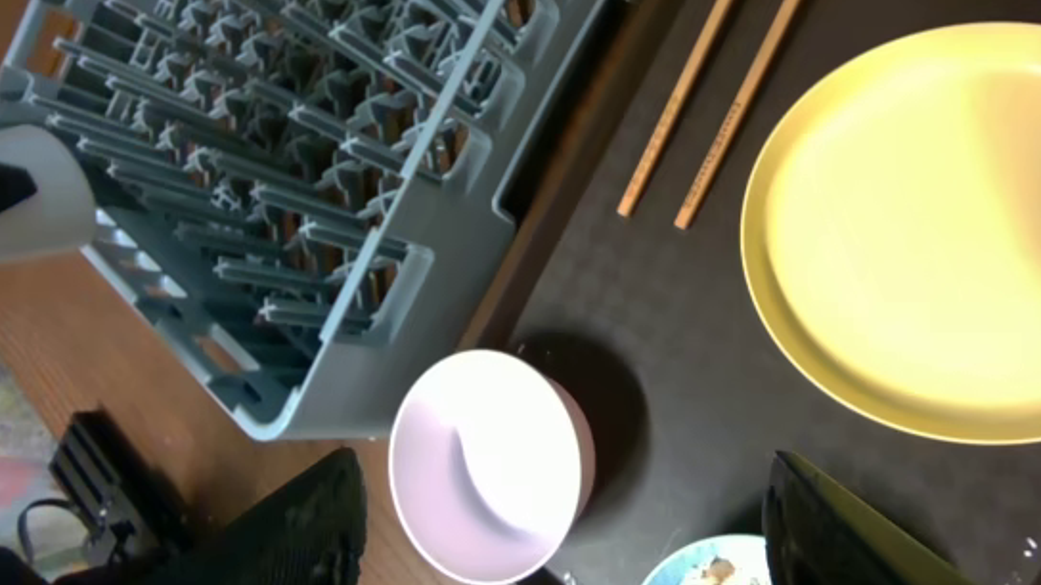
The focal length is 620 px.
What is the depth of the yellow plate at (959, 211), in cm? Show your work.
Physical span ~ 18.3 cm
Edge pixels: (957, 27), (957, 440)
Span in pixels = 440 - 27 = 413 px
Depth = focal length * physical span / span in pixels = 620 * 18.3 / 413 = 27.5 cm
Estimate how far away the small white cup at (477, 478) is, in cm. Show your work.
Physical span ~ 11.8 cm
Edge pixels: (429, 559), (541, 375)
Span in pixels = sqrt((541 - 429)**2 + (559 - 375)**2) = 215 px
Depth = focal length * physical span / span in pixels = 620 * 11.8 / 215 = 34.0 cm
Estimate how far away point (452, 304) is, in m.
0.38
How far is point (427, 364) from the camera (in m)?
0.38
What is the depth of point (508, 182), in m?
0.36
